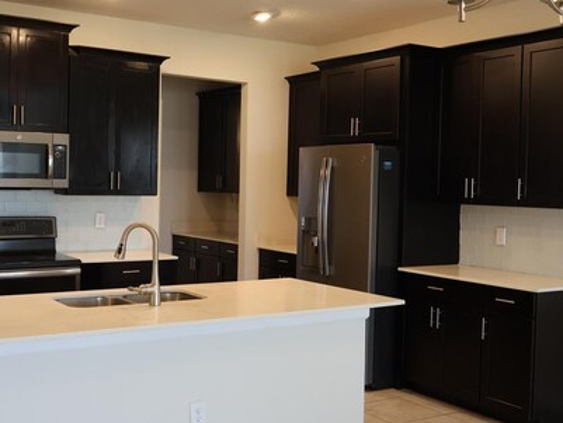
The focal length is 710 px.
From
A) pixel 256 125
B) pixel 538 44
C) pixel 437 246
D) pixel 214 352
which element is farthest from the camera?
pixel 256 125

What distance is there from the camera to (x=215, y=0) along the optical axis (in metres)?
5.10

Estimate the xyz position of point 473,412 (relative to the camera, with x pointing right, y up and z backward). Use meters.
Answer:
(1.26, -1.32, -4.75)

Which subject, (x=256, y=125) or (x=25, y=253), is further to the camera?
(x=256, y=125)

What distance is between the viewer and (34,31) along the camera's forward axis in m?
4.86

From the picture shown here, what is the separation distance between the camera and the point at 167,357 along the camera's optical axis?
10.1ft

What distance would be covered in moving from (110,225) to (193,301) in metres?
2.50

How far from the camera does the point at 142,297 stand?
3590mm

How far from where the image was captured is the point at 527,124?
4.66 meters

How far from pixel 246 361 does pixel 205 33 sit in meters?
3.64

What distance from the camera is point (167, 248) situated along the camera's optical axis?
7.60 metres

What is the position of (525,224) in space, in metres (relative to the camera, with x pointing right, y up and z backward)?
(1.69, -0.09, -5.04)

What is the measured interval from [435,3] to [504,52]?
0.67 meters

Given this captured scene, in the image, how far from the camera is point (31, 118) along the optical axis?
4.91m

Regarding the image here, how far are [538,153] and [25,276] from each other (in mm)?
3407

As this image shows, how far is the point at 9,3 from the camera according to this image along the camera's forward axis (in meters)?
5.14

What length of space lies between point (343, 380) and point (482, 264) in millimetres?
2067

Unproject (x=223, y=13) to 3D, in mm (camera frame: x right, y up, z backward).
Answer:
(-447, 1534, -5496)

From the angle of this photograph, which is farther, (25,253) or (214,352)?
(25,253)

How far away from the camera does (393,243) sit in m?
5.23

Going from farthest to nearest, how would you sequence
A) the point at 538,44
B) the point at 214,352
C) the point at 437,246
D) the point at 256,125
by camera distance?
the point at 256,125 > the point at 437,246 > the point at 538,44 > the point at 214,352

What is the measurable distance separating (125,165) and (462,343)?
9.03 feet
